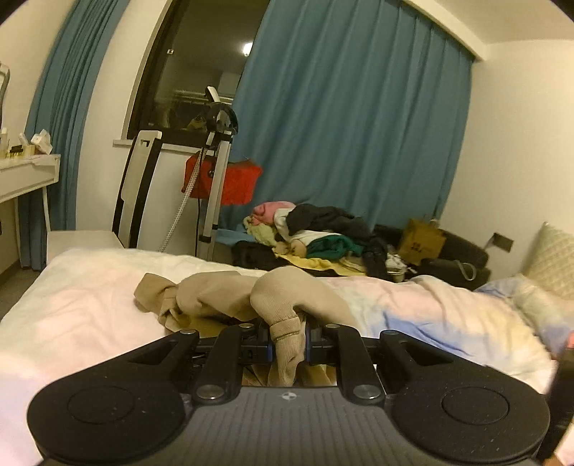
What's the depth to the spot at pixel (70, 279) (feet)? 1.1 feet
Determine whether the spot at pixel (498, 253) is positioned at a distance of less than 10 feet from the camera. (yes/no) Yes
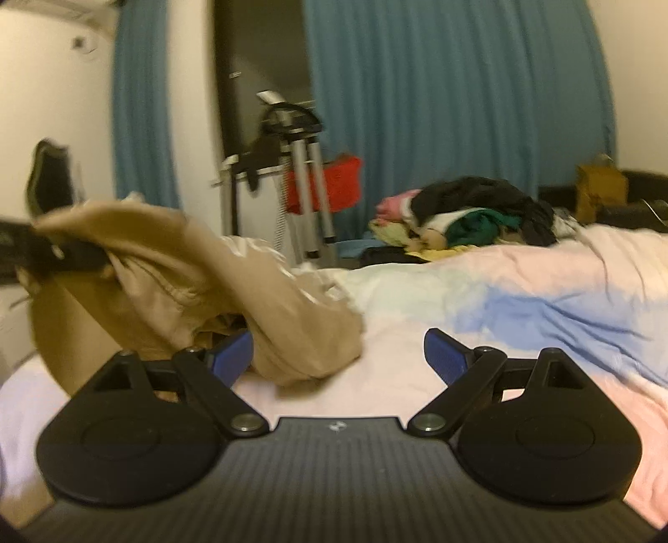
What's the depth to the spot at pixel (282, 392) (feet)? 0.9 feet
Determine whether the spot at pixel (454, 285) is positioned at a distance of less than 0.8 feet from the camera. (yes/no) No
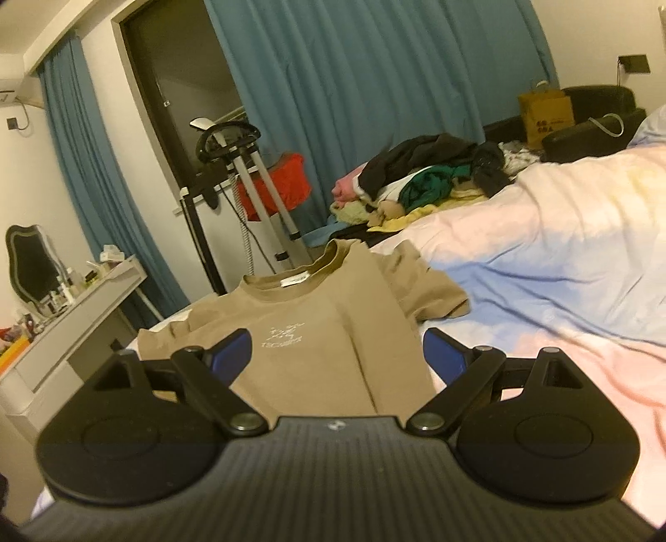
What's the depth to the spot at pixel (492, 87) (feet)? 4.3 feet
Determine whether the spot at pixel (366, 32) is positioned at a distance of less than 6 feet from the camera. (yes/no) Yes
